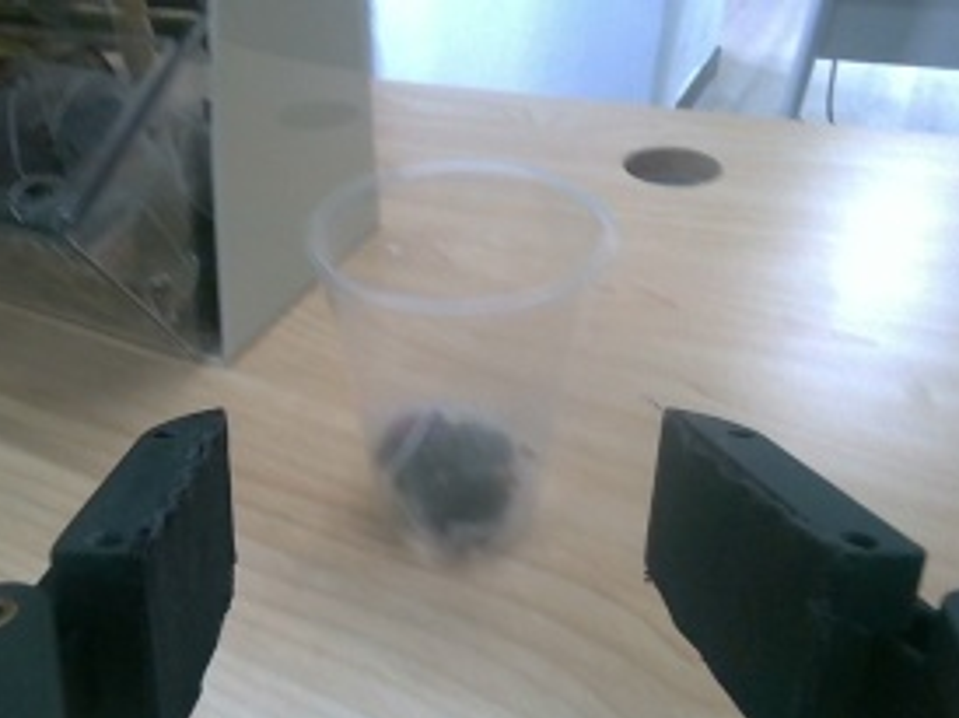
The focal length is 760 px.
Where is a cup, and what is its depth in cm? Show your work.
Pixel: (463, 246)
Edge pixels: (438, 162), (537, 494)
Size in pixels = sqrt((537 - 438)^2 + (494 - 162)^2) = 346 px
True size ≈ 9.2 cm
Depth = focal length * true size / size in pixels = 760 * 9.2 / 346 = 20.2 cm
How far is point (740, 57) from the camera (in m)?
2.222
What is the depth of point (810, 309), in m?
0.298
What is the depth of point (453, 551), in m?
0.220
